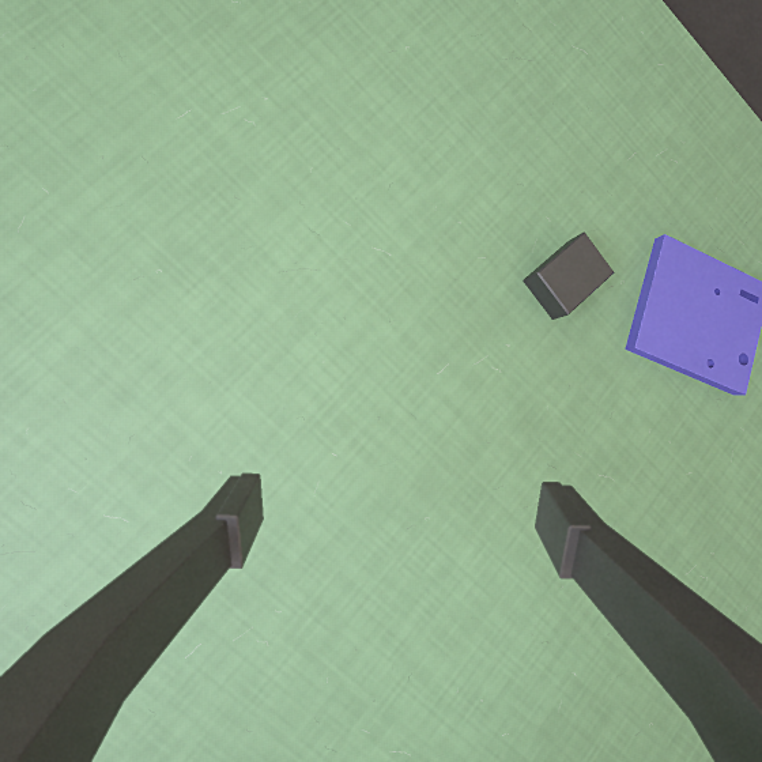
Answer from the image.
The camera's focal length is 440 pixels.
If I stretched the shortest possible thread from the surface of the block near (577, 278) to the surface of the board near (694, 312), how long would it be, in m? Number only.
0.04
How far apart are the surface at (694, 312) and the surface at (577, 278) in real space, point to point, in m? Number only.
0.11
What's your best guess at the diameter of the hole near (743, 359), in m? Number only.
0.01
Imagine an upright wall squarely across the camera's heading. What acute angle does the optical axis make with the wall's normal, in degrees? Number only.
78
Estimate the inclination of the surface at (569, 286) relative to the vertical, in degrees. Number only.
90
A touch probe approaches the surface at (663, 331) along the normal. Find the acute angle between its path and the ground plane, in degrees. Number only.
90
